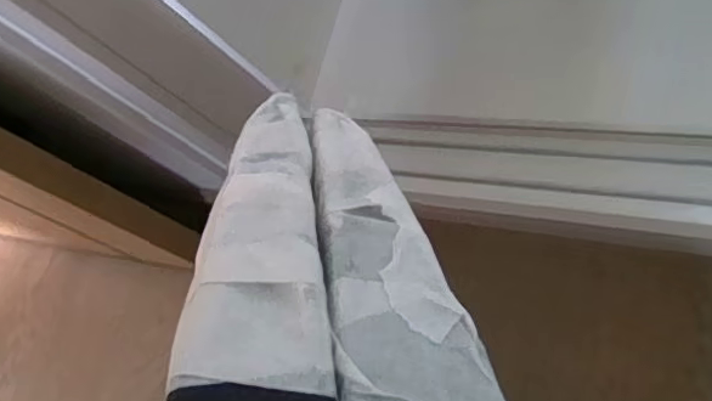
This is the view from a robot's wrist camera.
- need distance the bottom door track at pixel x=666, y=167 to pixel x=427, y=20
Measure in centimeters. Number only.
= 35.6
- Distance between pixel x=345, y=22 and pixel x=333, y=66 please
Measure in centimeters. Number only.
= 6.9
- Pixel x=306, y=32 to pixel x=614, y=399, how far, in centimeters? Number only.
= 57.1
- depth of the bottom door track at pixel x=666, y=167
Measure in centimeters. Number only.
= 83.4
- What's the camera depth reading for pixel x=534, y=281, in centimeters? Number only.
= 92.6
